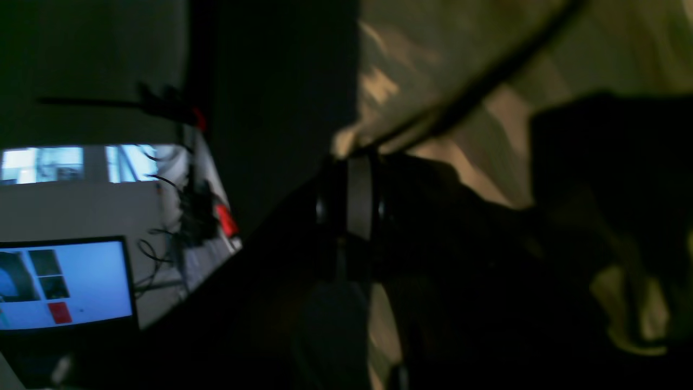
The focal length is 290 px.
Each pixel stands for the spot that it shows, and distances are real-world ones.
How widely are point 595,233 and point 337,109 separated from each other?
143 mm

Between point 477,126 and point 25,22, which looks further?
point 25,22

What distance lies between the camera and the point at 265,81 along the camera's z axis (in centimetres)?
28.5

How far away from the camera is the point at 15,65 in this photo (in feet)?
1.640

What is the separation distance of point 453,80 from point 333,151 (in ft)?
0.325

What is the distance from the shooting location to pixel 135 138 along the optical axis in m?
0.686

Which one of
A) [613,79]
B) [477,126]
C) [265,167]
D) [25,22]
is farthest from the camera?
[25,22]

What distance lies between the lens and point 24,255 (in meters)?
0.653

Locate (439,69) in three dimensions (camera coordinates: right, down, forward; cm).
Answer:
(3.4, -5.0, 11.5)

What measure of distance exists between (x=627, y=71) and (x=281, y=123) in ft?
0.772

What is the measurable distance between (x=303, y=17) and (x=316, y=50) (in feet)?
0.104

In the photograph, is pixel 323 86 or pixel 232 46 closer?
pixel 323 86

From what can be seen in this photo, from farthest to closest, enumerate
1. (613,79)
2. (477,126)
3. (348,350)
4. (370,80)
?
(348,350)
(370,80)
(477,126)
(613,79)

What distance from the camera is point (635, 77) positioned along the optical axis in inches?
2.86

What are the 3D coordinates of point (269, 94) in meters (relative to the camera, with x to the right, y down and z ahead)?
(-0.078, -0.098, 0.278)

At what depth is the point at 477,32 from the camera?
0.099 metres

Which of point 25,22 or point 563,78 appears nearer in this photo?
point 563,78

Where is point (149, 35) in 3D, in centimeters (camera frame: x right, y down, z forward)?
(-39.0, -31.2, 55.8)

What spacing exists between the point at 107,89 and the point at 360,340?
708 mm

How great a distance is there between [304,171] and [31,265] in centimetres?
85.2

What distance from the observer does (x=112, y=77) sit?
1.895ft

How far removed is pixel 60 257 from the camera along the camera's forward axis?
27.18 inches

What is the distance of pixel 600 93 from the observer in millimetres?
79
